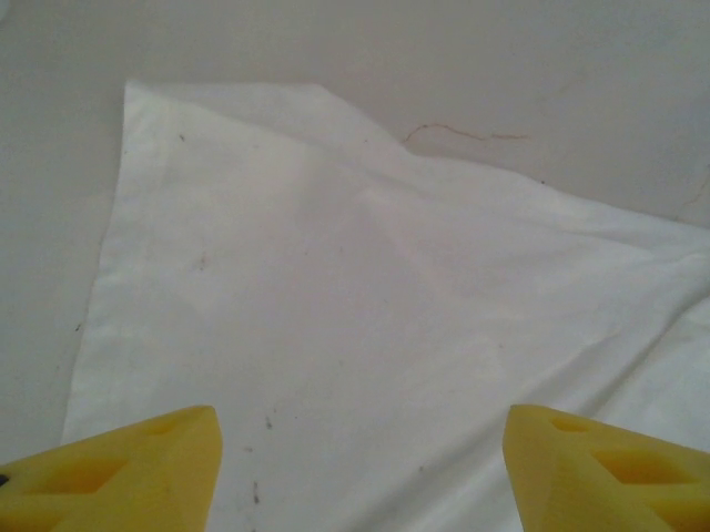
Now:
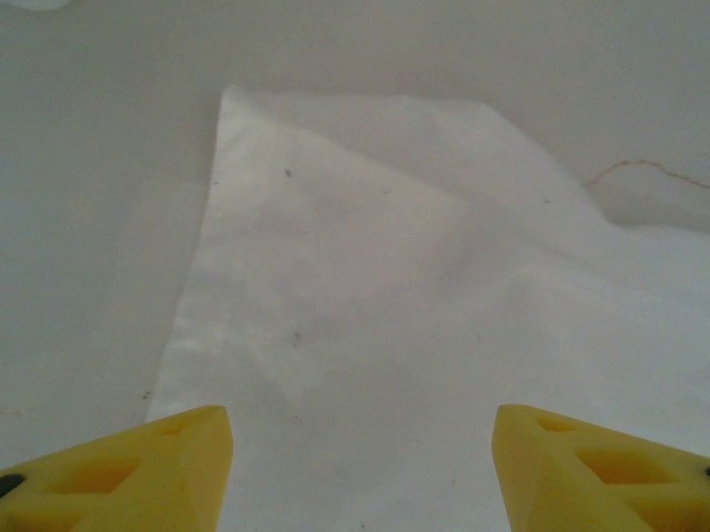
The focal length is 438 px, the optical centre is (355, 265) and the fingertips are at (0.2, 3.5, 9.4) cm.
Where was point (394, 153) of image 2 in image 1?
[259, 119]
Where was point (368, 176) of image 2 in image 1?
[243, 136]
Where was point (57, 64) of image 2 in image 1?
out of view
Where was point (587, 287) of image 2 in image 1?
[411, 203]
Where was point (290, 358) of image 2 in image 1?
[199, 280]
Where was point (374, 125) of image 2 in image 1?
[242, 100]
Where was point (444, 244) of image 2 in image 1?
[304, 181]
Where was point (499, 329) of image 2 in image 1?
[355, 240]
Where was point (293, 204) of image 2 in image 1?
[188, 161]
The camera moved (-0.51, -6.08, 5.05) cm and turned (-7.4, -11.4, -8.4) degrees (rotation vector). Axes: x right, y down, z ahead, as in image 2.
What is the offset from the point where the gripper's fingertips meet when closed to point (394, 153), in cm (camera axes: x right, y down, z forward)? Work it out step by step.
Match in image 1: (259, 119)
Lens distortion: small
Without the rotation = (259, 119) rotated by (7.4, 11.4, 8.4) degrees = (372, 50)
Shift in y = 50 - 153 = -103 px
Pixels from centre = 50 - 265 = -215 px
Depth = (focal length * move down - pixels from centre * move ahead) / shift = (438 * (-6.08) - (-215) * 5.05) / (-103) = (-2663.04 - (-1085.75)) / (-103) = -1577.29 / (-103) = 15.3 cm
Right of the camera = (x - centre x) * depth / focal length = (394 - 355) * 15.3 / 438 = 1.4 cm
Down from the camera = (y - centre y) * depth / focal length = (153 - 265) * 15.3 / 438 = -3.9 cm
From the fingertips = (right, down, depth) - fingertips = (1.4, -3.9, 15.3) - (0.2, 3.5, 9.4) = (1.2, -7.4, 5.9) cm
Would the fingertips close on that exact spot? no
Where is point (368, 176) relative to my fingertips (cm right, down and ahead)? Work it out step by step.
Match in image 1: (243, 136)
Lens distortion: small
Without the rotation = (243, 136) rotated by (7.4, 11.4, 8.4) degrees = (354, 67)
Shift in y = 67 - 176 = -109 px
Pixels from centre = 67 - 265 = -198 px
Depth = (focal length * move down - pixels from centre * move ahead) / shift = (438 * (-6.08) - (-198) * 5.05) / (-109) = (-2663.04 - (-999.9)) / (-109) = -1663.14 / (-109) = 15.3 cm
Right of the camera = (x - centre x) * depth / focal length = (368 - 355) * 15.3 / 438 = 0.5 cm
Down from the camera = (y - centre y) * depth / focal length = (176 - 265) * 15.3 / 438 = -3.1 cm
From the fingertips = (right, down, depth) - fingertips = (0.5, -3.1, 15.3) - (0.2, 3.5, 9.4) = (0.3, -6.6, 5.9) cm
Would the fingertips close on that exact spot? no
